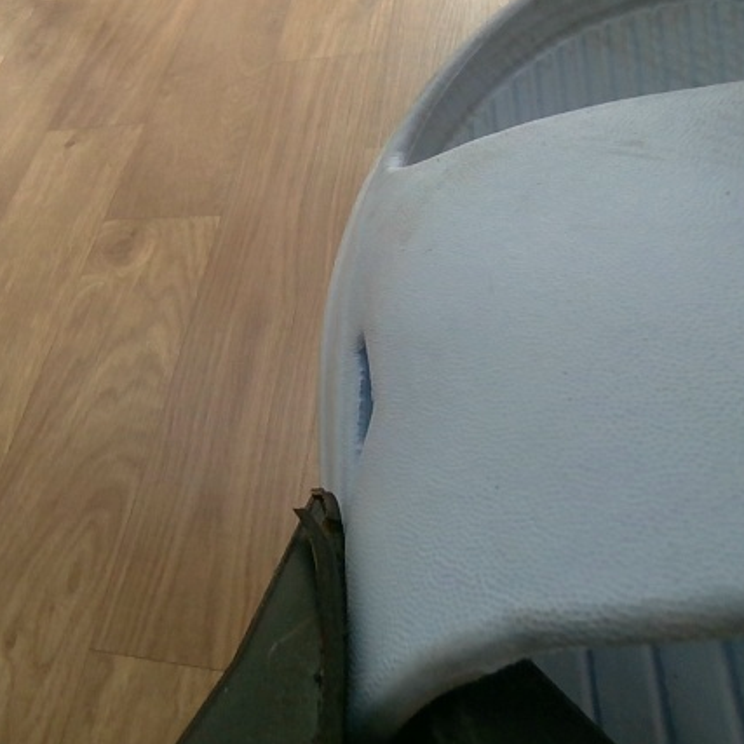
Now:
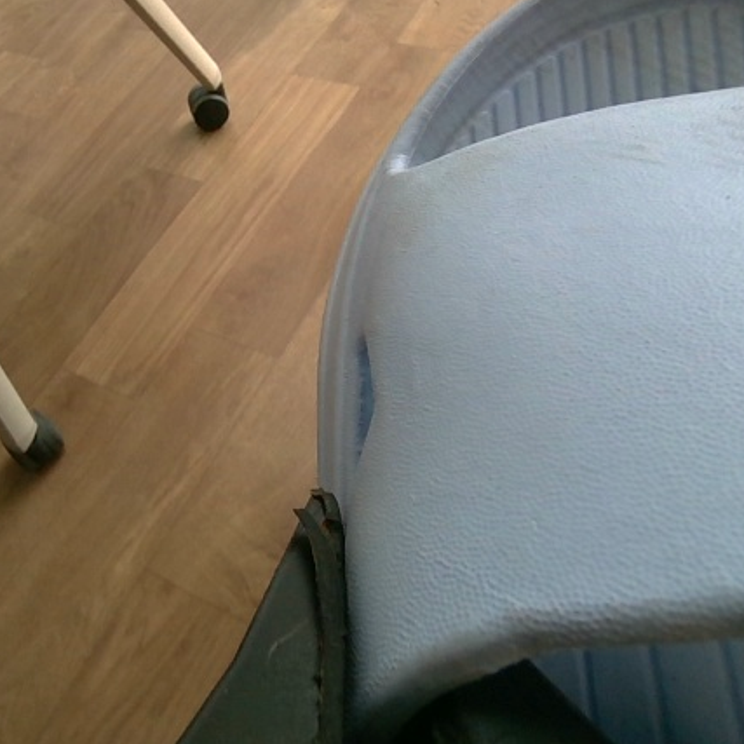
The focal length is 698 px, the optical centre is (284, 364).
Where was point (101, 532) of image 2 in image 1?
out of view
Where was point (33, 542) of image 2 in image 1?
out of view
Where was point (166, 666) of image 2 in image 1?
out of view
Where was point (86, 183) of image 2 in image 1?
out of view
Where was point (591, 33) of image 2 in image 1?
moved
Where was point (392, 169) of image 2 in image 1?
moved
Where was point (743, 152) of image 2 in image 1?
moved
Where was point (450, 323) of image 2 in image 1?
moved
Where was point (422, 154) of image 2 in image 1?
moved
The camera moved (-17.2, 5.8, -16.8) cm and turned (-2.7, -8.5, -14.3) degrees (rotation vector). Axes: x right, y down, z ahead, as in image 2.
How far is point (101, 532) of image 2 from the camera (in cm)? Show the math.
Same point in image 1: out of view, so can't triangulate
Depth by eye: about 61.7 cm
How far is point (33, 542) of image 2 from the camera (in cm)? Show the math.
Same point in image 1: out of view, so can't triangulate
Depth by eye: about 62.6 cm
